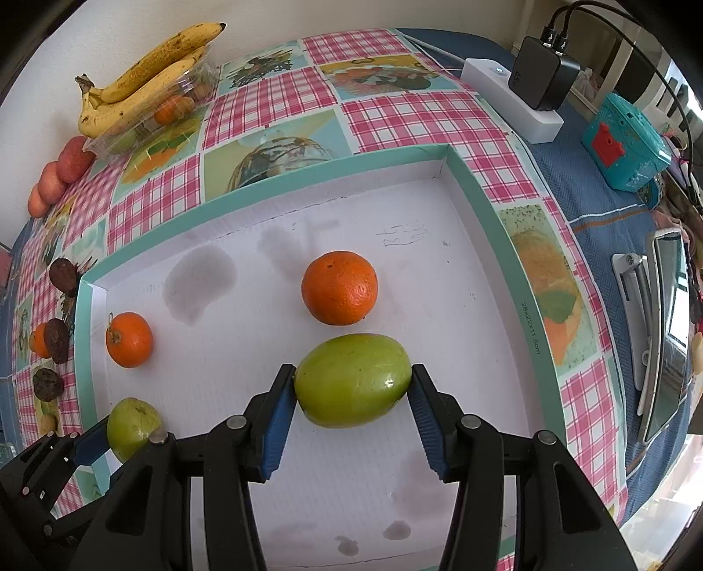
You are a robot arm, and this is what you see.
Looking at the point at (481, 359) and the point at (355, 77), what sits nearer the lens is the point at (481, 359).
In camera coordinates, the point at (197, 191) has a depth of 17 centimeters.
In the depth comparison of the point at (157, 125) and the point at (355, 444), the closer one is the point at (355, 444).
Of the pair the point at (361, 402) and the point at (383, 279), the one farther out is the point at (383, 279).
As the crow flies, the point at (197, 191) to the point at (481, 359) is 23 centimeters.
